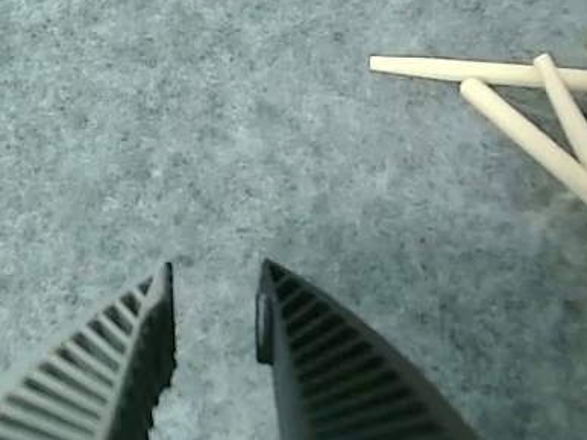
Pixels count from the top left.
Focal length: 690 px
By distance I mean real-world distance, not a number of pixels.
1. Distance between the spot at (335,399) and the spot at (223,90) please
106 mm
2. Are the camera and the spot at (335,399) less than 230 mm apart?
Yep
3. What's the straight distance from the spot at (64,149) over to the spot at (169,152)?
31 mm
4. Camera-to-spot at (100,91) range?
188 mm
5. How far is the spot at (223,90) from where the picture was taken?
185 mm
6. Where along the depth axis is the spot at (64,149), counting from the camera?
186 mm
